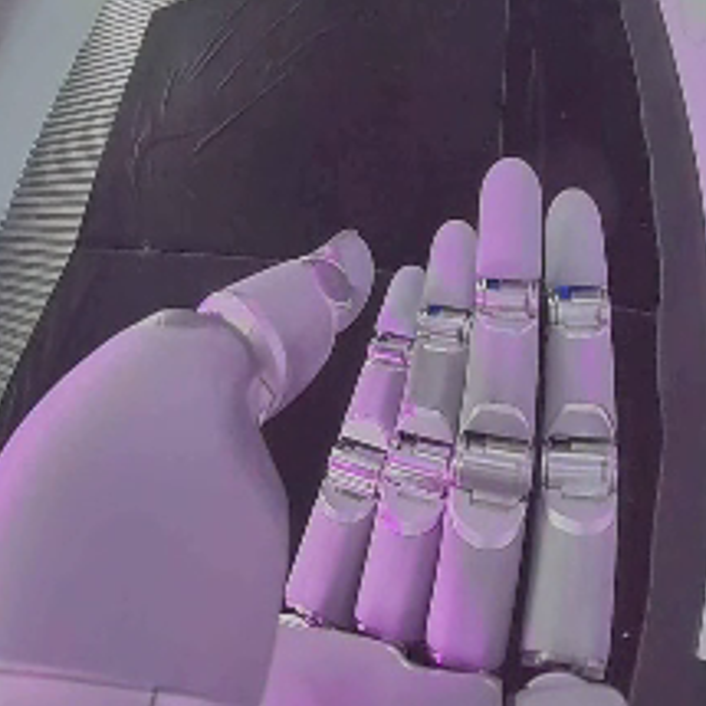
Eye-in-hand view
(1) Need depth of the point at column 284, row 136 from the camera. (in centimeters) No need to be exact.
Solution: 89 cm
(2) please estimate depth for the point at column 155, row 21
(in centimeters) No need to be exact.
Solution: 115 cm
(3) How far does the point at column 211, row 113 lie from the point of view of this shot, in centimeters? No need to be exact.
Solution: 97 cm
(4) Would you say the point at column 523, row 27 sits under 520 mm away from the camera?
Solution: no
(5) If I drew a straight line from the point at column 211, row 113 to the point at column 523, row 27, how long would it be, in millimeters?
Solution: 723 mm
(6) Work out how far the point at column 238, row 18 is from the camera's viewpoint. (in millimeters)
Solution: 1048 mm
